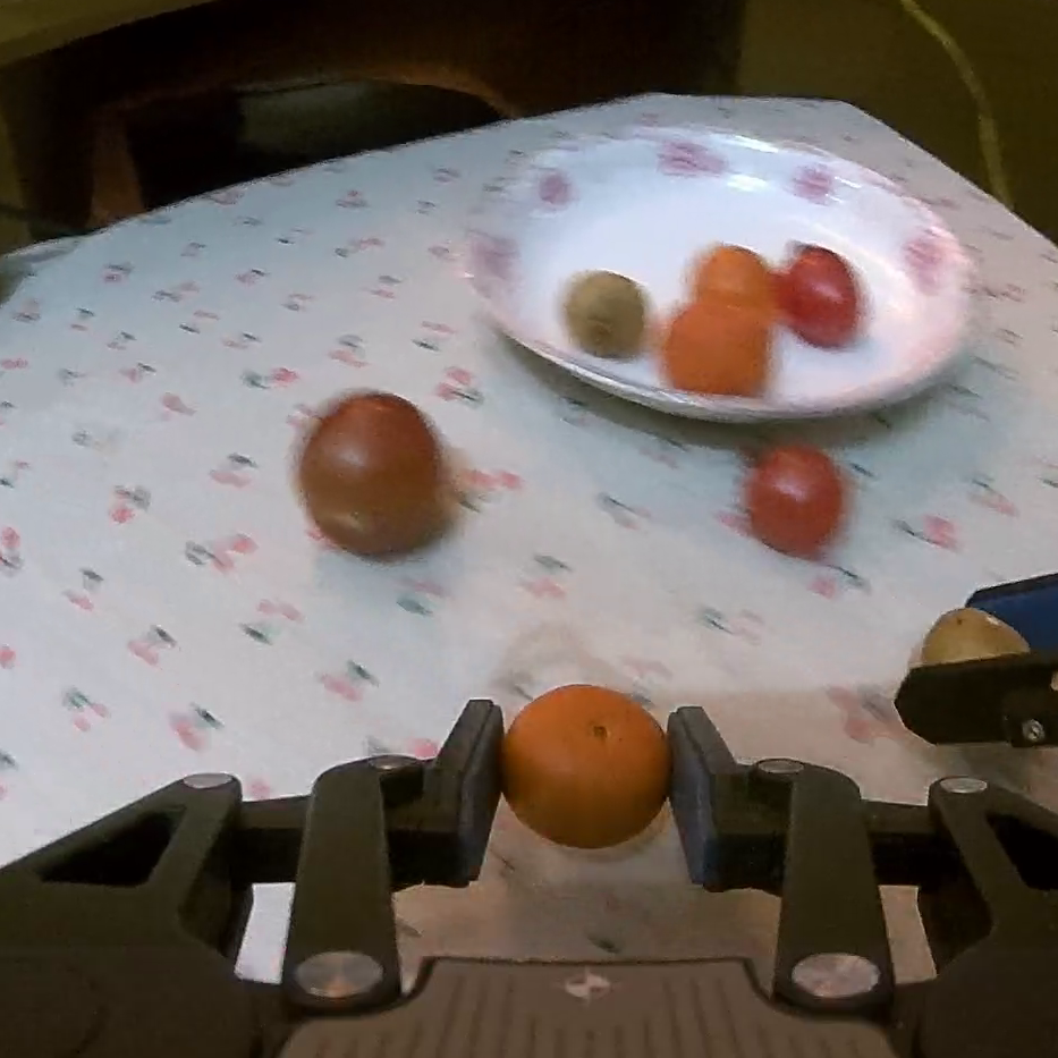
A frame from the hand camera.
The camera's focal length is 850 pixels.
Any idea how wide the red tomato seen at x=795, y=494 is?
26 mm
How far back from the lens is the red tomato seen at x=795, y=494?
210 mm
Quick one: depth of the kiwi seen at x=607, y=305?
248 mm
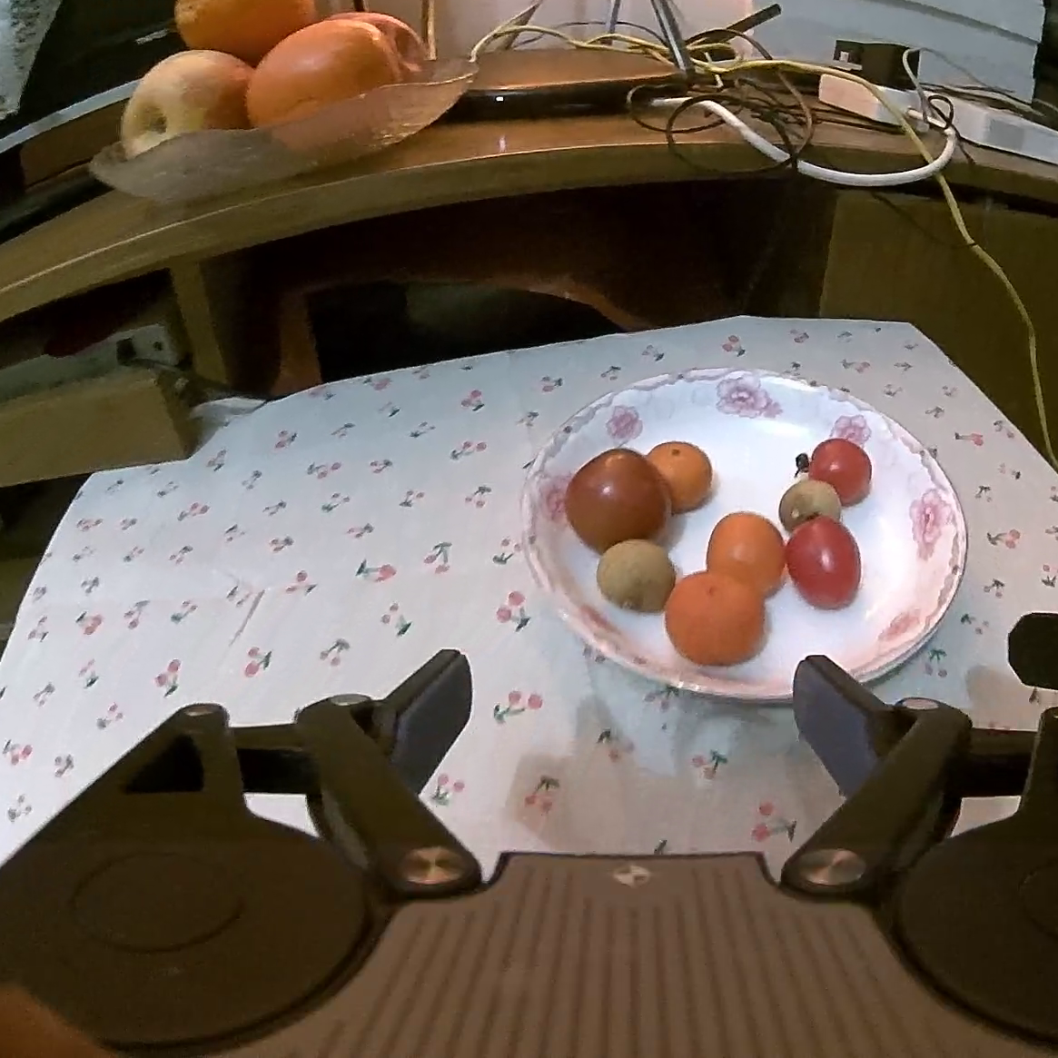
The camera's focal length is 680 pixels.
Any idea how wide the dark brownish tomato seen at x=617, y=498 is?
40 mm
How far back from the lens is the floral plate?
322 mm
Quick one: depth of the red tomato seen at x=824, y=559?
245 mm
